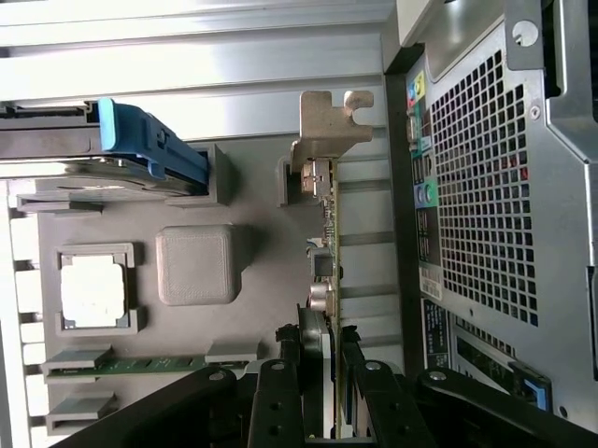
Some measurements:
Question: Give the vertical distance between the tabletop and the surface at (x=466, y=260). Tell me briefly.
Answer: The surface at (x=466, y=260) is 84 mm above the tabletop.

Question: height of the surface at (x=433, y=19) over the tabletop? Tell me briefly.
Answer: Relative to the tabletop, the height of the surface at (x=433, y=19) is 82 mm.

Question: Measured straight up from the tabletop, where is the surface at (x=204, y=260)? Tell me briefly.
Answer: Relative to the tabletop, the height of the surface at (x=204, y=260) is 143 mm.

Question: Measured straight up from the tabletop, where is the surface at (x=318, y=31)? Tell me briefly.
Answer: The surface at (x=318, y=31) is 0 mm above the tabletop.

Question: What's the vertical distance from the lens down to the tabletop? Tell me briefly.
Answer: The camera is 275 mm above the tabletop.

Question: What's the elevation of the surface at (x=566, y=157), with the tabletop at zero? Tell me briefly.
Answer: Relative to the tabletop, the height of the surface at (x=566, y=157) is 160 mm.

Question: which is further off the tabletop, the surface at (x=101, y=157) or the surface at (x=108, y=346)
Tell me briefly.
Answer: The one that's higher is the surface at (x=101, y=157).

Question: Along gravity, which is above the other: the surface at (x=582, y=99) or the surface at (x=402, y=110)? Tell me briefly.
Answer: The one that's higher is the surface at (x=582, y=99).

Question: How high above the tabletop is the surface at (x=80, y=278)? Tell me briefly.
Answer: The surface at (x=80, y=278) is 17 mm above the tabletop.

